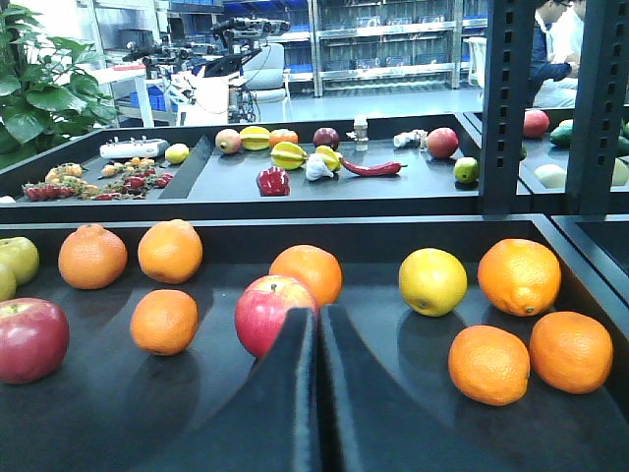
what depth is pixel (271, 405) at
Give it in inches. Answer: 2.9 in
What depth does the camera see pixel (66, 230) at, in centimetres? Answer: 81.5 cm
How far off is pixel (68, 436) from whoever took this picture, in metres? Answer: 0.477 m
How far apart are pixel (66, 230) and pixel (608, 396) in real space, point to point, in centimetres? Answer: 80.3 cm
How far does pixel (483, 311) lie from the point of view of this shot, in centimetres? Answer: 64.3 cm
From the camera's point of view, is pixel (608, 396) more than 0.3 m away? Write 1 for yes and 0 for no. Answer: 1
